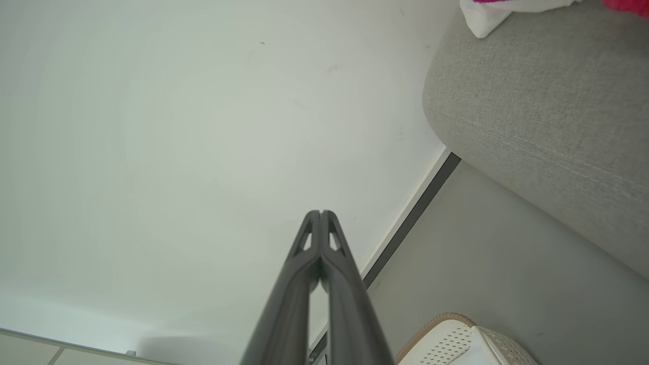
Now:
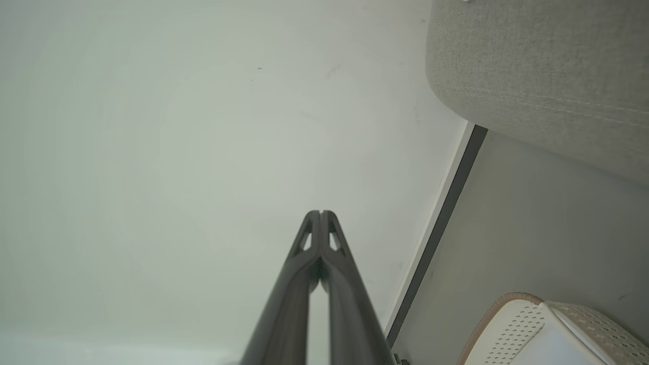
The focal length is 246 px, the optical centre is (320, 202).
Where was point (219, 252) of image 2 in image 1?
[172, 220]
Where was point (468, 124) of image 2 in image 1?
[445, 150]
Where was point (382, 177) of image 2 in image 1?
[356, 182]
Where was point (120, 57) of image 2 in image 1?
out of view
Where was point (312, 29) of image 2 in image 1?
[324, 20]
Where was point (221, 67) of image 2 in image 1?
[221, 28]
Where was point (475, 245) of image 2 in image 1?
[424, 264]
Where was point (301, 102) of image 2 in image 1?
[296, 88]
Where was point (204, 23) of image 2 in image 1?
out of view
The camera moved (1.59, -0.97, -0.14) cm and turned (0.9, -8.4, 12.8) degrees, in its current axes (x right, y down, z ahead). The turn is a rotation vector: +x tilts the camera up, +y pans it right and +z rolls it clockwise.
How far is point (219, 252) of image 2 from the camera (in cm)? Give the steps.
Match in image 1: (172, 220)
Lens distortion: small
Without the rotation = (172, 220) rotated by (-0.9, 8.4, -12.8) degrees = (224, 249)
Disparity in x = 224 - 219 = 5 px, too small to triangulate
Estimated depth: about 76.4 cm
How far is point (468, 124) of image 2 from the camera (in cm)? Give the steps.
Match in image 1: (445, 150)
Lens distortion: small
Without the rotation = (445, 150) rotated by (-0.9, 8.4, -12.8) degrees = (477, 117)
Disparity in x = 477 - 468 = 9 px, too small to triangulate
Estimated depth: about 62.0 cm
